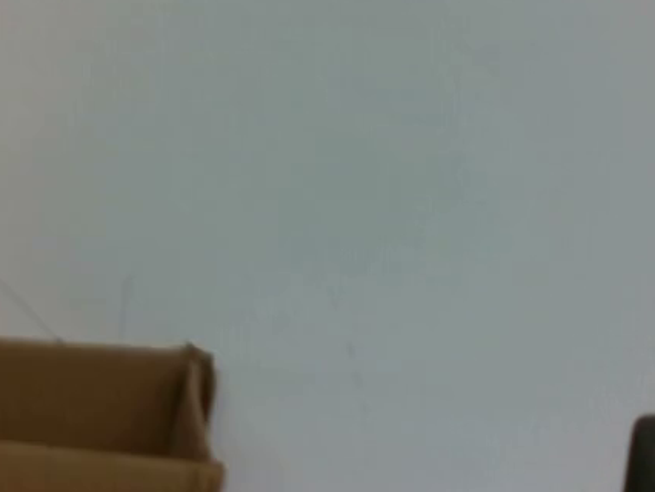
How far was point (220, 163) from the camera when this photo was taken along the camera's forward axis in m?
0.584

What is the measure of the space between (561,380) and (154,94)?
0.327 m

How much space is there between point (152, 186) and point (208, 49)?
92 millimetres

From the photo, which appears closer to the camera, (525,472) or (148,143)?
(148,143)

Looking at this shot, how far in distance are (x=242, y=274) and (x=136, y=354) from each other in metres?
0.083

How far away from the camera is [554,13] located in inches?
22.82

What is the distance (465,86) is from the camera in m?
0.585

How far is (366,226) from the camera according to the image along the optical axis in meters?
0.600

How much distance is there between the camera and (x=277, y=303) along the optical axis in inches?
23.83

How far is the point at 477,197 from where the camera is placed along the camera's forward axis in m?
0.601

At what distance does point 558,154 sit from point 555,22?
0.271 ft

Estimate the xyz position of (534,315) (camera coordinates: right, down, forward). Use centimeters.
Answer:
(13.7, 4.6, 62.1)

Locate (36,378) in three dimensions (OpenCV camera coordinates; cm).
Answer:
(-18.1, 8.3, 58.4)

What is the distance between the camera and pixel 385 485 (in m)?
0.634

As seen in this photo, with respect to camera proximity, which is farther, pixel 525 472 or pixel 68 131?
pixel 525 472

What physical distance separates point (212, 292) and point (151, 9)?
180 mm

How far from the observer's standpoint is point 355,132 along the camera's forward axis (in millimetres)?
587

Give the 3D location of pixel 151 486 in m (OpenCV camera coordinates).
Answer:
(-0.082, 0.112, 0.436)

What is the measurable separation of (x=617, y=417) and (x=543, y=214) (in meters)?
0.152

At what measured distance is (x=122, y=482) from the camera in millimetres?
433
